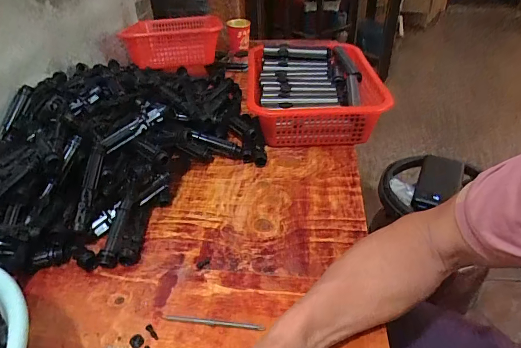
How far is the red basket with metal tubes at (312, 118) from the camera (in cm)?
77.6
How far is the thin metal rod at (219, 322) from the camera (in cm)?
41.3
